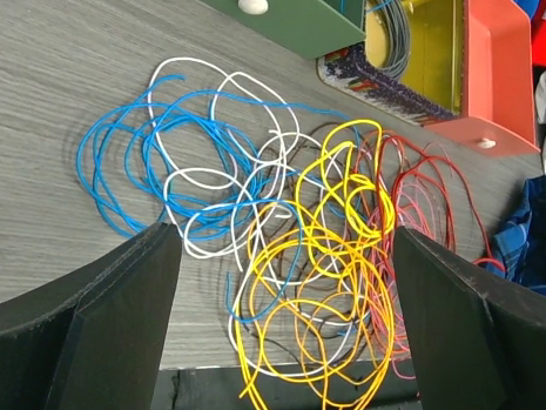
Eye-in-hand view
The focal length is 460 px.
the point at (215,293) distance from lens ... 33.3 cm
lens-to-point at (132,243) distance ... 12.4 cm
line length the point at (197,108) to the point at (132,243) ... 22.2 cm
